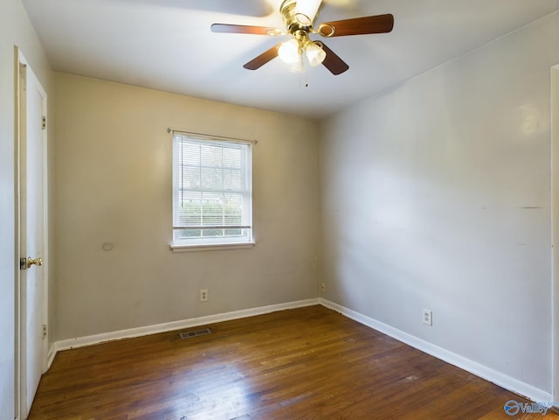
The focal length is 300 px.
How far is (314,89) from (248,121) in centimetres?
93

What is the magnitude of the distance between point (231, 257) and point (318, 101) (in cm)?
207

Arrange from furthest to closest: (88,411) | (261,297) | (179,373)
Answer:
(261,297)
(179,373)
(88,411)

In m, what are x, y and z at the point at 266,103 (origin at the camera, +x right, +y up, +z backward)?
(-0.15, 1.25, -3.50)

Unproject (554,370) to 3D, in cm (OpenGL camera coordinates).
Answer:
(173, -101, -187)

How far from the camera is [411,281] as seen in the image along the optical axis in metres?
2.81

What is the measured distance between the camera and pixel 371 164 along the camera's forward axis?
129 inches

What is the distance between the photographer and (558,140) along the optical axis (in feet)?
6.21

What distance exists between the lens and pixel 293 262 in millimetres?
3918

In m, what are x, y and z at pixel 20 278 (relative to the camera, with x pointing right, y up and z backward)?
(-1.48, -0.39, -1.69)

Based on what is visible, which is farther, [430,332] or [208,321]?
[208,321]

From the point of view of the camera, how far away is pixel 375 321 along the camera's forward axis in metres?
3.20

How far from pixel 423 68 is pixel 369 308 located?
2.44 metres

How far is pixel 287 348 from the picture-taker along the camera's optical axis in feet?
8.91

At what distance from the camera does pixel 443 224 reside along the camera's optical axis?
100 inches

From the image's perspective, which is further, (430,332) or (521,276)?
(430,332)

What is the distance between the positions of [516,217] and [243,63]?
2.42 metres

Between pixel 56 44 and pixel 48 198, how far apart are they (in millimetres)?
1200

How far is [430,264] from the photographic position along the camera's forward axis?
2650 millimetres

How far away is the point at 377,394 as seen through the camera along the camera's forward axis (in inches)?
80.0

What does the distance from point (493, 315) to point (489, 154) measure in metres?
1.20

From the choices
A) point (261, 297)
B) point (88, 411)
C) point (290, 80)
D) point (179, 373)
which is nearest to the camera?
point (88, 411)

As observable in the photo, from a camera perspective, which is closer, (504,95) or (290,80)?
(504,95)
